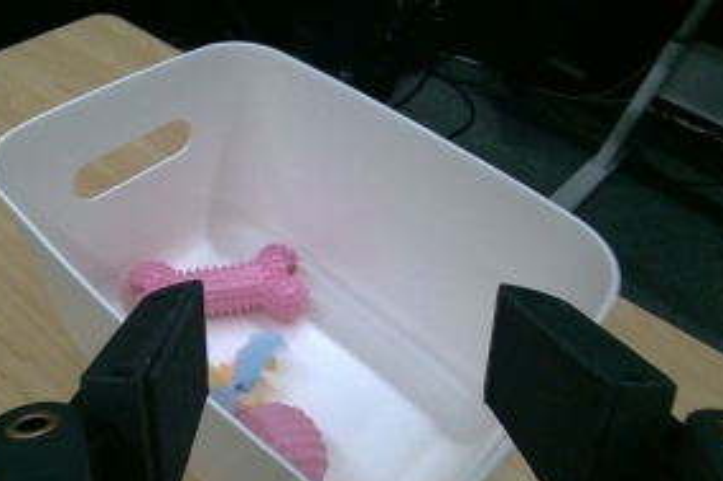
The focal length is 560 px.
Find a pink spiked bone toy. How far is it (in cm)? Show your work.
Position in the image: (253, 286)
Opposite edges: (128, 283), (301, 283)
Apparent size = 301 - 128 = 173 px
Actual size: about 11.4 cm
Distance = focal length * actual size / apparent size = 560 * 11.4 / 173 = 36.9 cm
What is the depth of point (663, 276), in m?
1.344
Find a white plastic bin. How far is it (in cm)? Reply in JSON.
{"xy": [304, 171], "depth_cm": 36.5}
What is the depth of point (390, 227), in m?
0.343
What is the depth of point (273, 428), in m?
0.288
